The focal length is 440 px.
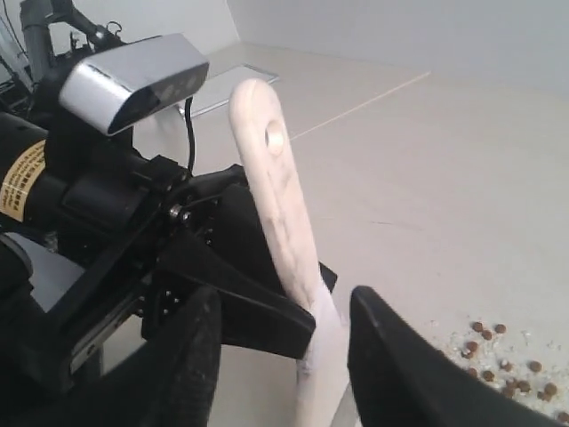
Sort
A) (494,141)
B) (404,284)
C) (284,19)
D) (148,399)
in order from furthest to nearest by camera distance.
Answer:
1. (284,19)
2. (494,141)
3. (404,284)
4. (148,399)

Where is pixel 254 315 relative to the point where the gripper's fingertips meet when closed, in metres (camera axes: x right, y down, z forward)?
(-0.011, 0.014, 0.050)

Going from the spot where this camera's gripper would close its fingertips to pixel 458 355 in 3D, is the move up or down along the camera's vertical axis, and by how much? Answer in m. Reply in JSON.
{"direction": "down", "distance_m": 0.093}

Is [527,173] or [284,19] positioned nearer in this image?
[527,173]

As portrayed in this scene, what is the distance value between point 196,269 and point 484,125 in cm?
58.5

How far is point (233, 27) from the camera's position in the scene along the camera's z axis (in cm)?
188.2

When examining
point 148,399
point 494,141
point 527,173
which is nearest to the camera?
point 148,399

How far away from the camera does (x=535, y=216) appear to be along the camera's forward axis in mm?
453

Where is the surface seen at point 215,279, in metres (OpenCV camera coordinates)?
(-0.027, 0.033, 0.175)

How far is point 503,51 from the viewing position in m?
0.700

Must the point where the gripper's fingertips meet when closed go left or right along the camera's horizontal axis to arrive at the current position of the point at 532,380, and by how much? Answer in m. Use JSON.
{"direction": "right", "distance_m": 0.175}

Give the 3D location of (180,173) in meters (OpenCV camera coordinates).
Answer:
(-0.054, -0.012, 0.228)

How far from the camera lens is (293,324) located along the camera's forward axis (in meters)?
0.168

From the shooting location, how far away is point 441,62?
33.36 inches

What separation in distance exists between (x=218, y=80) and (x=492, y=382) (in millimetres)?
1303

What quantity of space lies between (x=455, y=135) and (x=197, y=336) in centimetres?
63.3

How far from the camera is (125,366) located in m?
0.075

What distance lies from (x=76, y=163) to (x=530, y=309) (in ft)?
1.163

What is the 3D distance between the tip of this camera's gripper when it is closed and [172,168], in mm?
131

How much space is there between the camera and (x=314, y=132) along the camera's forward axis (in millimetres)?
830

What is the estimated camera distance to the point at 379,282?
444 mm

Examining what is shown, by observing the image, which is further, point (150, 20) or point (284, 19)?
point (150, 20)

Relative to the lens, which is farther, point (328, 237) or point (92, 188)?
point (328, 237)

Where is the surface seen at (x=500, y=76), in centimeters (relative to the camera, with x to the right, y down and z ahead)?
(35.9, -19.8, 72.9)

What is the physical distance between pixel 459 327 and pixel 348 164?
0.355 meters

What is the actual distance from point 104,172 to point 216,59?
167.4 centimetres

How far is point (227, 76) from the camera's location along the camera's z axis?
148.0 cm
